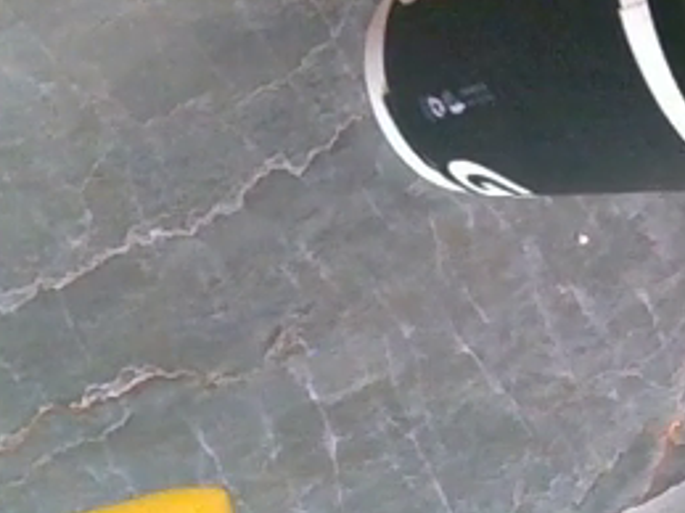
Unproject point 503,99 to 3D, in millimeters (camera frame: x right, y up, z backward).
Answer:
(33, 32, -208)

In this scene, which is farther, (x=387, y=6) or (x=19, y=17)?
(x=387, y=6)

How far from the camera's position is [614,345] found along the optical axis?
0.959ft

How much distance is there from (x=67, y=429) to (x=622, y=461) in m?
0.153

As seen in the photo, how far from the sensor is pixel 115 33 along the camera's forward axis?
8.74 inches

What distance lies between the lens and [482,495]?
0.864 feet

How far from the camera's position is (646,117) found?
0.571ft

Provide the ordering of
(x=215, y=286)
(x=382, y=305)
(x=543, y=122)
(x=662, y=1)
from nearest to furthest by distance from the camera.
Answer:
(x=662, y=1), (x=543, y=122), (x=215, y=286), (x=382, y=305)

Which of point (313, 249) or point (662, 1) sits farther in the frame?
point (313, 249)

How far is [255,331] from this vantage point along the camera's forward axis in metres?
0.234

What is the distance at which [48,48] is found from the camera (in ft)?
0.703

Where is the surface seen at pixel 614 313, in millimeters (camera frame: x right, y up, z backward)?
(78, -16, -293)

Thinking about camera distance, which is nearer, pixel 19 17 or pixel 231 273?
pixel 19 17

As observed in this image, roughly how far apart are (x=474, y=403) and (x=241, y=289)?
69 mm

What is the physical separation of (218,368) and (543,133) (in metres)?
0.084

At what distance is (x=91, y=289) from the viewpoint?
0.216 m

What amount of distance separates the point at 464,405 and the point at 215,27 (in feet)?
0.359

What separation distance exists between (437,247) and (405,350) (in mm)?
27

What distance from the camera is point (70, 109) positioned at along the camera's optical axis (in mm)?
216

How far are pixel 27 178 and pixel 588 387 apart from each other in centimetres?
15.7

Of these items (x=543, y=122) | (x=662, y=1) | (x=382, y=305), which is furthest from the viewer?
(x=382, y=305)

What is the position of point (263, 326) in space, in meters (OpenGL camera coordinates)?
(-0.017, -0.015, -0.235)

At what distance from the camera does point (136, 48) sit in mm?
224
